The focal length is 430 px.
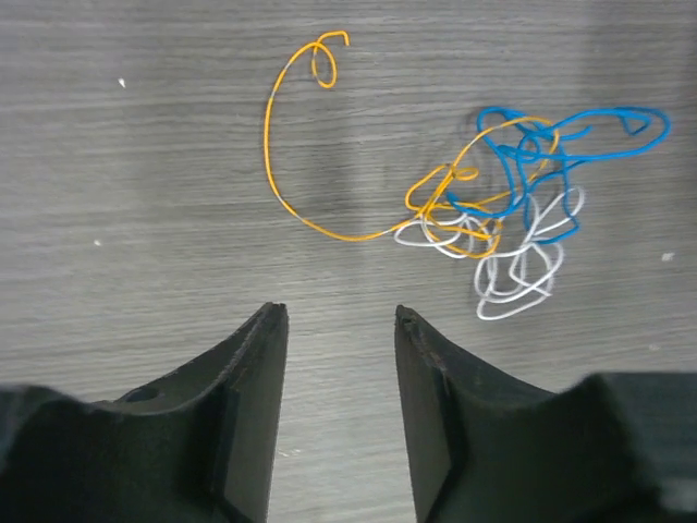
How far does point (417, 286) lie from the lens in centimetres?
23.2

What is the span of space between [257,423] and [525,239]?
0.593 ft

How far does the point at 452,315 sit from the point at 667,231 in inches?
5.41

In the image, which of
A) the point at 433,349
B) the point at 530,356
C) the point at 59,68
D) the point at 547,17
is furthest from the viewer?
the point at 530,356

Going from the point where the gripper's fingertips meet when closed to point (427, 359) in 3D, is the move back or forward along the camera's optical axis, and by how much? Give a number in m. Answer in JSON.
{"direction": "back", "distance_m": 0.054}

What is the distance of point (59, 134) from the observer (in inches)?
7.19

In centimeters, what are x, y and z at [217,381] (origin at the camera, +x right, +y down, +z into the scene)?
(-2.6, 2.3, 8.2)

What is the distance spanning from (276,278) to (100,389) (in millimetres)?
109

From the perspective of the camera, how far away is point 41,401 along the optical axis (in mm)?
35

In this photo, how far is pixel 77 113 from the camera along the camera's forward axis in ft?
0.595

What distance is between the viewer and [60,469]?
0.037 meters

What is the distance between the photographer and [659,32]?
0.695 ft

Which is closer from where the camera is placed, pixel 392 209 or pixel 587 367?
pixel 392 209

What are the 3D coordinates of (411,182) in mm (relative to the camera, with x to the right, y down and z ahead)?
(31, -41, 215)

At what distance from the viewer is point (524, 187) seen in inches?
8.20

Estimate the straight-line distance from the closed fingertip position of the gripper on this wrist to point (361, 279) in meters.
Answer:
0.078

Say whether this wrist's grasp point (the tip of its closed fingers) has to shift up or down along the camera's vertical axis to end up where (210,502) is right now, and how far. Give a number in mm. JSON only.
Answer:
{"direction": "down", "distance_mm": 22}

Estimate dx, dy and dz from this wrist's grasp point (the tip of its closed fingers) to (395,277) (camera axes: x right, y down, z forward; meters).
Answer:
(0.028, -0.011, 0.080)

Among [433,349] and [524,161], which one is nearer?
[433,349]

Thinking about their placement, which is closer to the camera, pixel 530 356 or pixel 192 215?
pixel 192 215

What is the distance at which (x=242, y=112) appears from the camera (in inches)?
7.56

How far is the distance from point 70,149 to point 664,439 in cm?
22.1

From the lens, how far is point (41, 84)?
176mm

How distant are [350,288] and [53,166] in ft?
0.484

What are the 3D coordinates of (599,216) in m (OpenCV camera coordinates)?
(0.140, -0.027, 0.238)

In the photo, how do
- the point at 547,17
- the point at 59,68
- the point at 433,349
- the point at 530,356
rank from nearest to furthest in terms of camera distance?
the point at 433,349, the point at 59,68, the point at 547,17, the point at 530,356

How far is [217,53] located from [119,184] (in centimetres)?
7.3
